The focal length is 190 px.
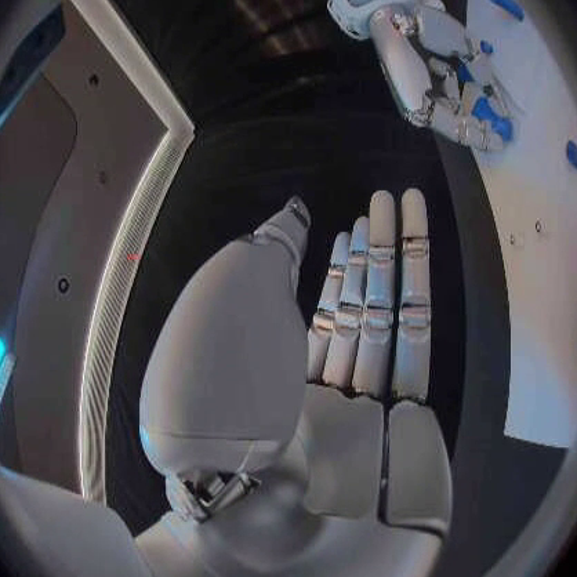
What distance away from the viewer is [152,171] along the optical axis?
1.224m

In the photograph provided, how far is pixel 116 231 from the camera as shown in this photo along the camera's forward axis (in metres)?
1.092

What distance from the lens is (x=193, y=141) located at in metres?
1.412

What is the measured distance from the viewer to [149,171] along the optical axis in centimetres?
121.4

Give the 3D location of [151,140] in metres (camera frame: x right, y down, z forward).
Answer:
(-1.224, -1.042, 1.189)

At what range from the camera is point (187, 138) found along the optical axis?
54.83 inches

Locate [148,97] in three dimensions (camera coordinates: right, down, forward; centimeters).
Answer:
(-128.3, -138.3, 105.8)

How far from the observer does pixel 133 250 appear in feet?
3.892

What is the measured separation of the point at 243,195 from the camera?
2.930 feet

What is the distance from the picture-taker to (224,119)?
1.246 meters

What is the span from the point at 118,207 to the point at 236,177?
1.084m

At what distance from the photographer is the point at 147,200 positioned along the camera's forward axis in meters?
1.227

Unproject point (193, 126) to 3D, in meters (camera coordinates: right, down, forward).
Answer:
(-0.945, -1.289, 1.456)
